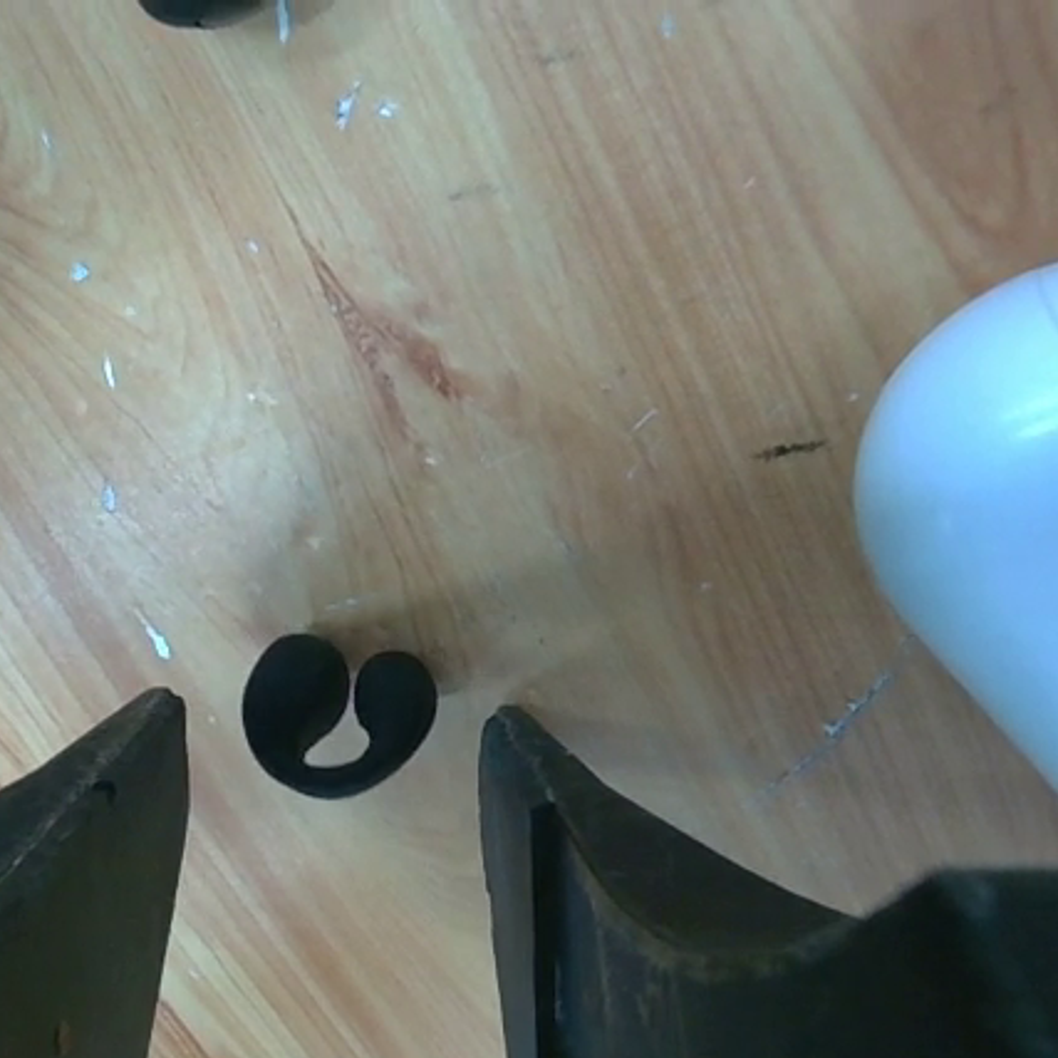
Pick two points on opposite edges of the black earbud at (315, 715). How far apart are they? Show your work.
Real size ≈ 2.6 cm
Edge pixels: (244, 702), (424, 737)
Size in pixels = √((424 − 244)² + (737 − 702)²) = 183 px
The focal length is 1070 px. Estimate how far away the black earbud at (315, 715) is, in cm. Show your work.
Distance = focal length × real size / size in pixels = 1070 × 2.6 / 183 = 15.2 cm
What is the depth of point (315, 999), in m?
0.21
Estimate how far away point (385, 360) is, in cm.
12.8
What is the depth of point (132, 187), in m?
0.13
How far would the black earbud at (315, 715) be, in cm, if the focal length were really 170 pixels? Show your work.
Distance = focal length × real size / size in pixels = 170 × 2.6 / 183 = 2.4 cm
